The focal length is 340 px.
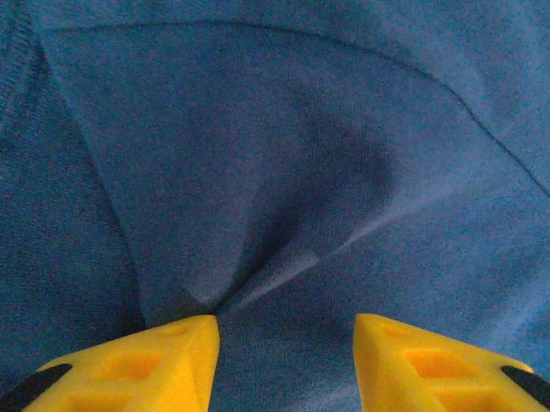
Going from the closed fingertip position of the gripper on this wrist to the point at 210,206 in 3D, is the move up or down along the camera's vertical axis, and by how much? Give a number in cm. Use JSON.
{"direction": "up", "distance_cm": 3.5}

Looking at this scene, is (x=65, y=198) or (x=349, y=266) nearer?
(x=65, y=198)

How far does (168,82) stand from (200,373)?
0.226ft

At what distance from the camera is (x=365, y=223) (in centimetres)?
9.5

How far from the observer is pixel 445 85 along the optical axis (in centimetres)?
9.6

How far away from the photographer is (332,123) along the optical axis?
0.089m

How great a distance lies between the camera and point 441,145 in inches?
3.81

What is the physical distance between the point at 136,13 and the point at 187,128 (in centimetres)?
2.7

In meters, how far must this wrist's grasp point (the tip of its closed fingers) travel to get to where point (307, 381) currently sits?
0.020

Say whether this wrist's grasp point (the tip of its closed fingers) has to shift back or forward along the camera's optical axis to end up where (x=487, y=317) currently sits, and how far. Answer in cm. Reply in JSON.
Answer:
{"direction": "forward", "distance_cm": 1.9}

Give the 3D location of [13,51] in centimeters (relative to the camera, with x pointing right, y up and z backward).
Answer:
(-5.5, 3.2, -6.9)

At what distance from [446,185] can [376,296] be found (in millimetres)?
40

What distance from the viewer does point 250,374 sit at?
0.096 meters

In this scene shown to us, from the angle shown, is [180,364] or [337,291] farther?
[337,291]

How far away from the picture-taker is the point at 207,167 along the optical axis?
8.5cm

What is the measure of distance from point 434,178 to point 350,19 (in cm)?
5.0

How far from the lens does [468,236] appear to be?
0.355ft

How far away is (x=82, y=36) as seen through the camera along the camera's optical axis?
7.3cm

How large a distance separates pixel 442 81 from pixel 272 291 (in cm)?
7.7

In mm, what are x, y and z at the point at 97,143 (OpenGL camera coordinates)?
(-42, 14, -77)

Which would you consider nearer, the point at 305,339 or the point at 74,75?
the point at 74,75

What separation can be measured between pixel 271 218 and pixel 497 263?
0.259ft

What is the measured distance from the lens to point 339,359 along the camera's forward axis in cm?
10.3

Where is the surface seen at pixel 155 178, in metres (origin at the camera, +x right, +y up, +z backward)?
(-0.030, 0.007, -0.082)

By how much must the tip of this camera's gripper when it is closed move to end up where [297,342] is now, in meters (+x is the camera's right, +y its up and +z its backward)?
(0.004, -0.005, -0.006)
